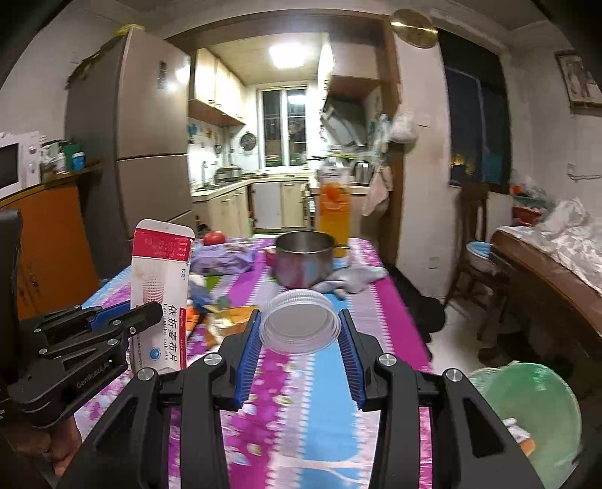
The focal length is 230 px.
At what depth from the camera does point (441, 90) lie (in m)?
1.046

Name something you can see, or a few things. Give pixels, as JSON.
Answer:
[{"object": "clear plastic lid", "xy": [299, 324]}, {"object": "green-lined bin", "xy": [534, 406]}]

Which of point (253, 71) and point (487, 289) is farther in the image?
point (253, 71)

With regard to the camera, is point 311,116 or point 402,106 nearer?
point 402,106

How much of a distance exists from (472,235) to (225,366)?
5.855 feet

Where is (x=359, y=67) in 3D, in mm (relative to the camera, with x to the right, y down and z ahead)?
(434, -1420, 1262)

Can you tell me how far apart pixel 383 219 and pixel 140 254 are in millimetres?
1651

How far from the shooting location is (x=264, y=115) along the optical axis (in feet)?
10.305

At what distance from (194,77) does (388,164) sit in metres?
1.789

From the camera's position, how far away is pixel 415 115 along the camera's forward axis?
114.2 centimetres

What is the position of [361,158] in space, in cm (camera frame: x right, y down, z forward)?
(63.0, -102.2, 220.2)

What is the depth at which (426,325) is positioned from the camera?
1.300 meters

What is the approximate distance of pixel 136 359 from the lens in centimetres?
13.9

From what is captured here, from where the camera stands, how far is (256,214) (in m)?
3.230

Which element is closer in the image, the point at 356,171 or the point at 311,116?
the point at 356,171

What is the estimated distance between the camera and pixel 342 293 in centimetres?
45.7

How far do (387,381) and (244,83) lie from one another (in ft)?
12.726

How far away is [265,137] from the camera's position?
3.300 meters
